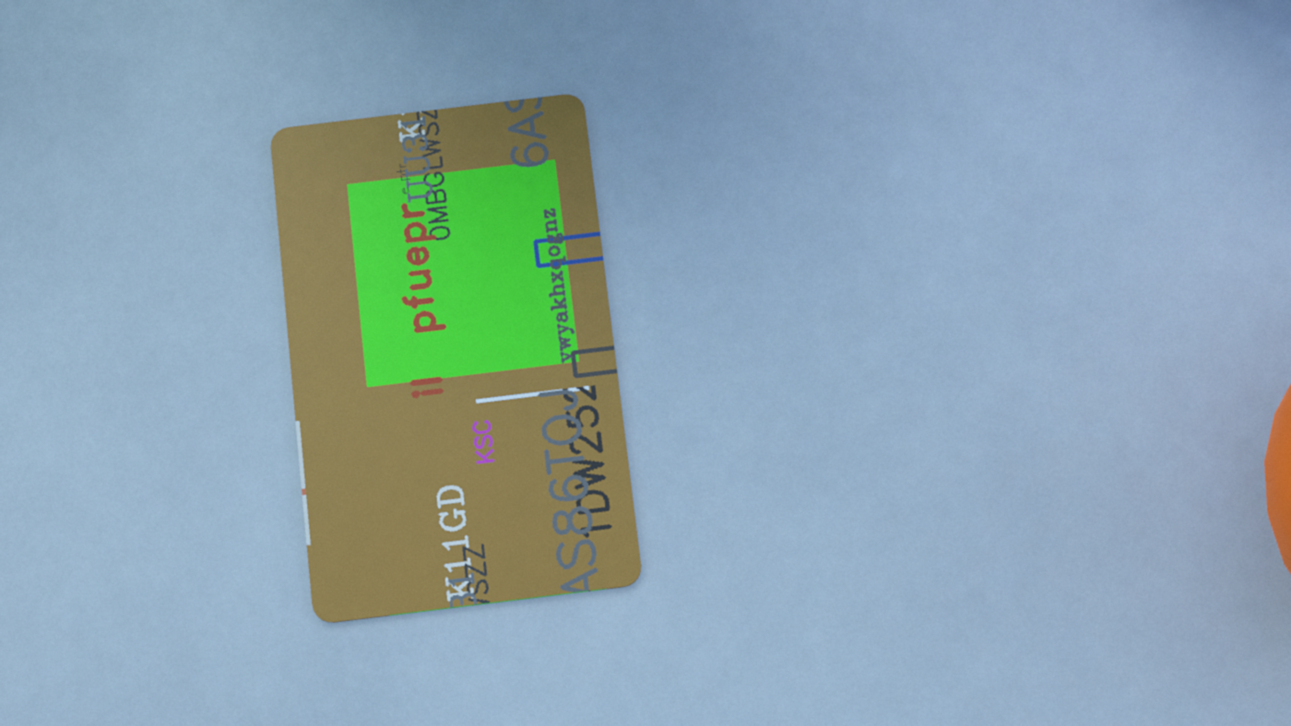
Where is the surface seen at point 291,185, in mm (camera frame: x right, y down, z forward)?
(-60, -30, 448)

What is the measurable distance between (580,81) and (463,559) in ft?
0.281

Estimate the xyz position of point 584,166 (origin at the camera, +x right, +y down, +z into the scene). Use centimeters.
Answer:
(-1.0, -3.3, 44.8)

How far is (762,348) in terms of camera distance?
1.445 ft

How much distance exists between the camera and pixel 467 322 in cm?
44.1

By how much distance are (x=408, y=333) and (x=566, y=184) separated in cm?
3.7

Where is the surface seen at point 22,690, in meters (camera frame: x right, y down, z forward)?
(-0.101, 0.053, 0.427)

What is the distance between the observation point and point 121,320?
1.454 ft

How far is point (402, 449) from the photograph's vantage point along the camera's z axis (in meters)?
0.436

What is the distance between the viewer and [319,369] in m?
0.440

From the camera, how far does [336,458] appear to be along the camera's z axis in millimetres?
436

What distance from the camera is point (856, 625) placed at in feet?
1.405

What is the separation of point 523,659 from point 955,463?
3.07 inches

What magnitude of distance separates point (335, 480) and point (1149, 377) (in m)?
0.136

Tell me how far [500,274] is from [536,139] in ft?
0.081

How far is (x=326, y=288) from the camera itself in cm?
44.3

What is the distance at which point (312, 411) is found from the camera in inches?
17.24

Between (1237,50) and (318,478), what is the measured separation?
17.3 centimetres
